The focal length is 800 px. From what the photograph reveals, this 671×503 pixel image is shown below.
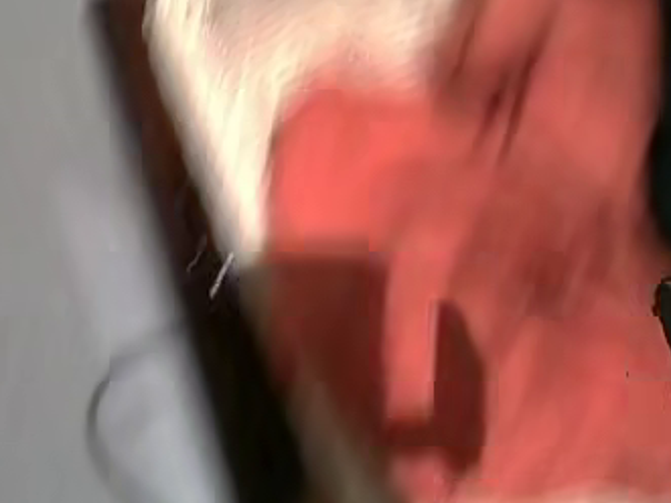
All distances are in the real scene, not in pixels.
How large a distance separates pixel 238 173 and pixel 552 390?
13.2 centimetres

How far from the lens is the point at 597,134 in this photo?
11.85 inches

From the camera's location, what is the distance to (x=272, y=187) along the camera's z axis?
0.944 ft

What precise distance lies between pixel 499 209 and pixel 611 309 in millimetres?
51

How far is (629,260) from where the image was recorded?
0.29 m

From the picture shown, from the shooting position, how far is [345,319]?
27.9 centimetres

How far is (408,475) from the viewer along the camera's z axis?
275 mm

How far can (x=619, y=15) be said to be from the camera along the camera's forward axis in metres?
0.31

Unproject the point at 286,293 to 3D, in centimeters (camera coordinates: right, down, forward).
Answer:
(-1.8, 1.4, 28.0)

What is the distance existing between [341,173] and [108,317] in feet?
0.48

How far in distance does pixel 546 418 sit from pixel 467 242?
65mm

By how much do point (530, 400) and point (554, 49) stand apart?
13.0 cm

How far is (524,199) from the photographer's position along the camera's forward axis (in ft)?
0.96

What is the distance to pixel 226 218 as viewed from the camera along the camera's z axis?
29.4 cm

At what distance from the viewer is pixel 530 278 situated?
28.6 centimetres

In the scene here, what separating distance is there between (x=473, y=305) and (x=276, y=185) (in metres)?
0.08

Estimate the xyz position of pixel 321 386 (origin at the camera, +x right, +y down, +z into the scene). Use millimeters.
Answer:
(-5, 46, 277)

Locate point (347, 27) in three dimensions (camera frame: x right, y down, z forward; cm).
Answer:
(0.5, -9.4, 33.4)
